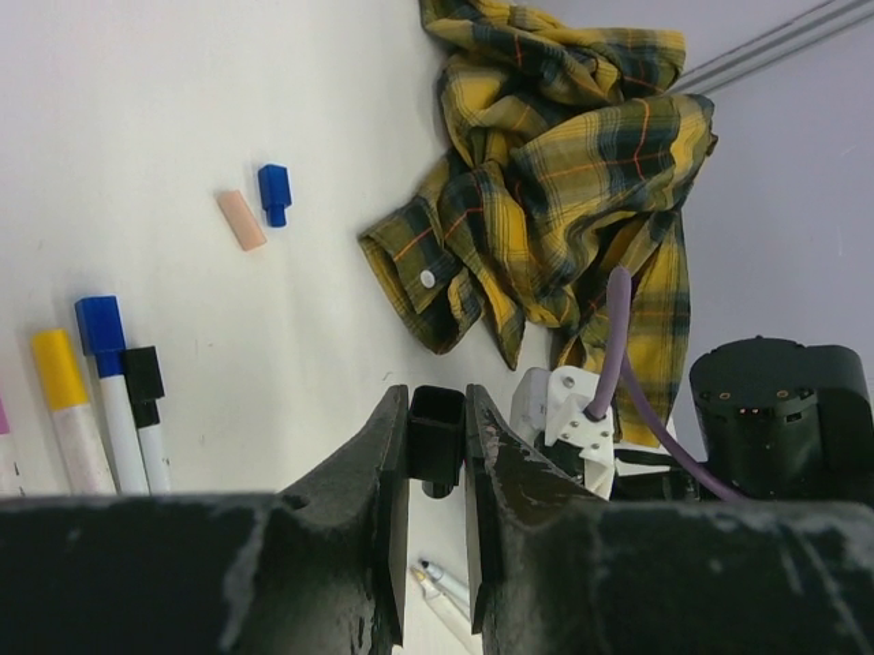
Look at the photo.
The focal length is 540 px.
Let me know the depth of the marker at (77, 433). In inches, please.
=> 8 inches.
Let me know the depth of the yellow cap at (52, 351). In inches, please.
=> 8 inches.
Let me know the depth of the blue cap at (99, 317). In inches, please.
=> 8 inches.
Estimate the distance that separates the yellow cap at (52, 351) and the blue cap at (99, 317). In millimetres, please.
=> 21 millimetres.
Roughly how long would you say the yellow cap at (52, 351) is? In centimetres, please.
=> 3 centimetres.
